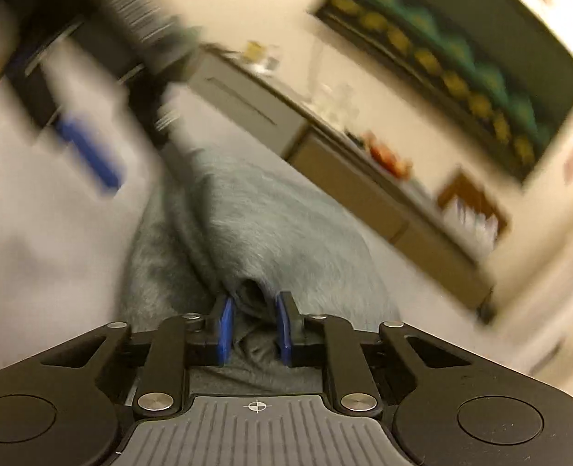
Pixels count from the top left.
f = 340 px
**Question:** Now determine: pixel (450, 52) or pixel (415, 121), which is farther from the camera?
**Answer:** The more distant is pixel (415, 121).

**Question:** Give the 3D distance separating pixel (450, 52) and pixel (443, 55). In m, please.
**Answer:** My estimate is 0.04 m.

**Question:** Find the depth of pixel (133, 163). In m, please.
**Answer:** 0.32 m from the camera.

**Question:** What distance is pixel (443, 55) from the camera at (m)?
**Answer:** Pixel (443, 55) sits about 1.42 m away.

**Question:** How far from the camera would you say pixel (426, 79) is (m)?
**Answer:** I'd estimate 1.49 m.

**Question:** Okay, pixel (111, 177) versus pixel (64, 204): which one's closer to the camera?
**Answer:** That would be pixel (111, 177).

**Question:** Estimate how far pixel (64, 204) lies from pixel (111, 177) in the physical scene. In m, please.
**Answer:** Close to 0.12 m.

